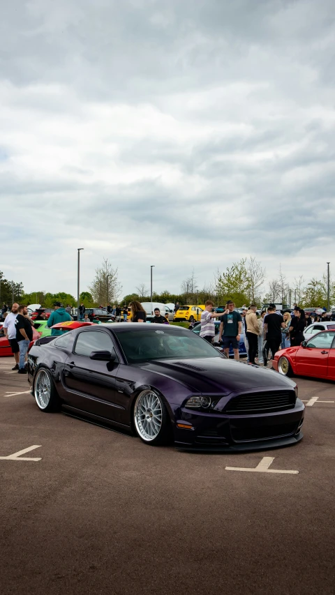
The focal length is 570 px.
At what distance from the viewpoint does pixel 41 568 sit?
10.2 ft

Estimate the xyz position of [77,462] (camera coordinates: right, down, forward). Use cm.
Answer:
(-85, 155, 537)

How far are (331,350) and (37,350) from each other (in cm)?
588

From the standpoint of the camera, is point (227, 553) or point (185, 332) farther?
point (185, 332)

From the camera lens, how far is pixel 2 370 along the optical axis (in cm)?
1426

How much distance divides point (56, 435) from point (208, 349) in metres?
2.22

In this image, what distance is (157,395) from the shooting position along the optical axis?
19.2 ft

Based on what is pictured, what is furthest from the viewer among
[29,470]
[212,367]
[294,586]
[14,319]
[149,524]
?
[14,319]

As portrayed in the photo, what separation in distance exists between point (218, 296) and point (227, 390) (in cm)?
5719

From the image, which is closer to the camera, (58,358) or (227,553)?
(227,553)

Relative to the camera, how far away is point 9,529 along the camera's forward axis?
3.68 m

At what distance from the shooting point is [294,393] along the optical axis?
6.13 m

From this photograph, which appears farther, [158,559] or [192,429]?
[192,429]

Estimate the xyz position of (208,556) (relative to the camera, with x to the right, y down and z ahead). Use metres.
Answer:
(0.23, 1.47, 3.23)

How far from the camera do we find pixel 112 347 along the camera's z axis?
276 inches

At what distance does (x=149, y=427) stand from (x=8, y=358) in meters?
13.0

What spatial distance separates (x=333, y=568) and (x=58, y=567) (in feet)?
4.90

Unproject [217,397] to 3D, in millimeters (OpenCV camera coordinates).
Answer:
(491, 989, 5605)

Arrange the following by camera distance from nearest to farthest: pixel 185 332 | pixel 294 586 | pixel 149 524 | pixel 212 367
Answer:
1. pixel 294 586
2. pixel 149 524
3. pixel 212 367
4. pixel 185 332

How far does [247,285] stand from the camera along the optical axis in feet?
184

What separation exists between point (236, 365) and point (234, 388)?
0.89 meters

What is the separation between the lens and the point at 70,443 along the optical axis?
6.16 m

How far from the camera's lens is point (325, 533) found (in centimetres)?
355
